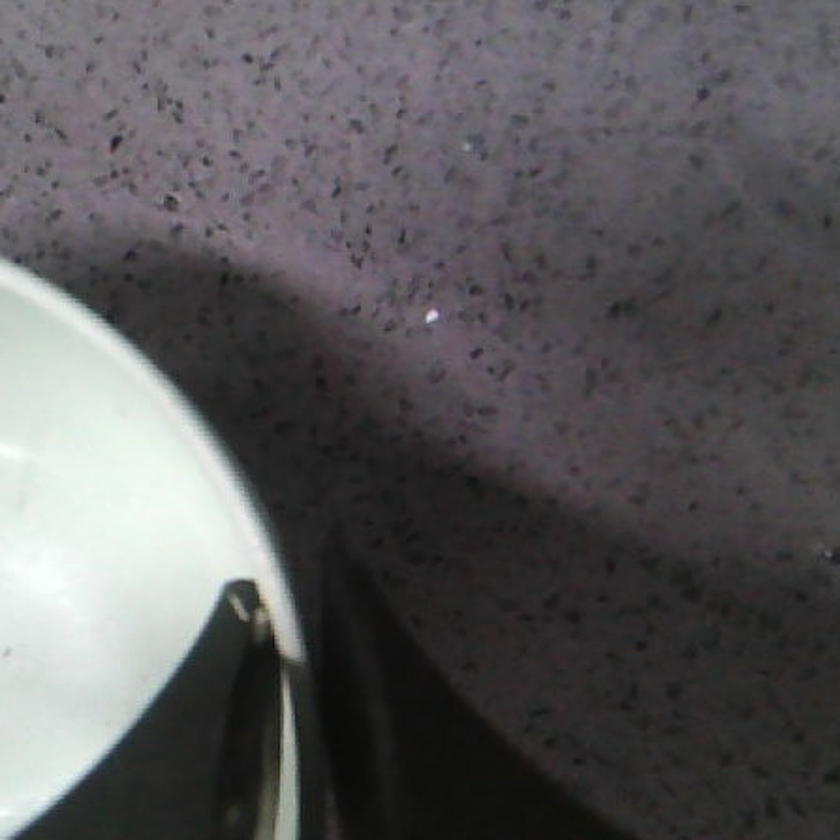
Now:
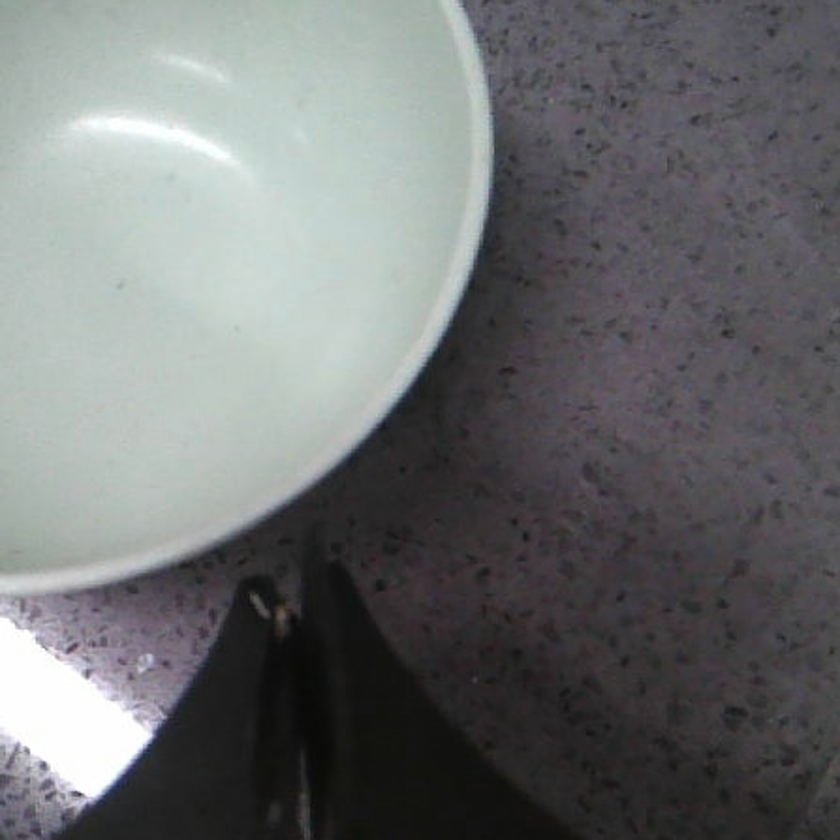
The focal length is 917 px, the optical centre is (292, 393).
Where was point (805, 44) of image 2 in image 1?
[741, 179]
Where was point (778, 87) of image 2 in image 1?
[713, 251]
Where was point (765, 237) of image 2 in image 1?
[722, 469]
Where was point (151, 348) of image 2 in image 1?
[43, 745]
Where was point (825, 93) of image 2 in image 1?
[775, 247]
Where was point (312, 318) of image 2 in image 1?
hidden
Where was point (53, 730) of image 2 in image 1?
out of view
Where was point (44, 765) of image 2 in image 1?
out of view
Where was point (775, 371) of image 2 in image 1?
[754, 647]
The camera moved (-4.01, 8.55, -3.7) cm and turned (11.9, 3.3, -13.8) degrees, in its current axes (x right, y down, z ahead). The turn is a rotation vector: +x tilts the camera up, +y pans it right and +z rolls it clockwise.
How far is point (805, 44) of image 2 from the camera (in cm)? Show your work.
In image 1: (741, 179)
Lens distortion: small
Corrected for the turn = (741, 179) rotated by (-11.9, -3.3, 13.8) degrees = (686, 476)
Parallax in y = 476 - 44 = 432 px
Pixels from centre = 476 - 393 = 83 px
Depth = (focal length * move down - pixels from centre * move ahead) / parallax = (917 * 8.55 - 83 * (-3.7)) / 432 = (7840.35 - (-307.1)) / 432 = 8147.45 / 432 = 18.9 cm
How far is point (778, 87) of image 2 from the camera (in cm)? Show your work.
In image 1: (713, 251)
Lens distortion: small
Corrected for the turn = (713, 251) rotated by (-11.9, -3.3, 13.8) degrees = (650, 538)
Parallax in y = 538 - 87 = 451 px
Pixels from centre = 538 - 393 = 145 px
Depth = (focal length * move down - pixels from centre * move ahead) / parallax = (917 * 8.55 - 145 * (-3.7)) / 451 = (7840.35 - (-536.5)) / 451 = 8376.85 / 451 = 18.6 cm
